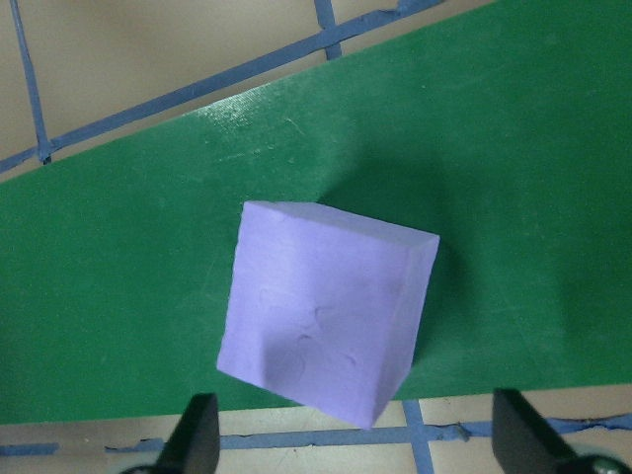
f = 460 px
- point (x=120, y=68) or point (x=489, y=298) in front: point (x=489, y=298)
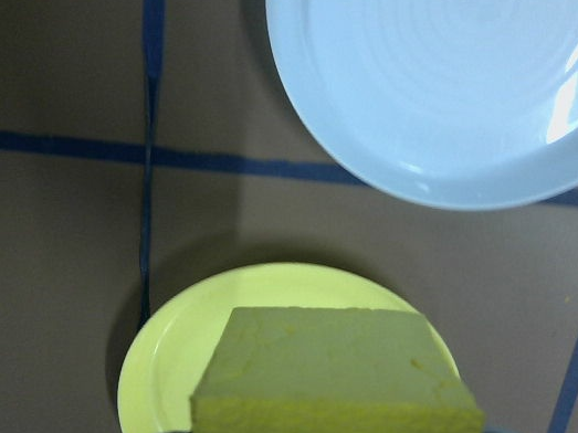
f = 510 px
- the yellow block at (x=337, y=392) or the yellow plate at (x=166, y=373) in front: the yellow block
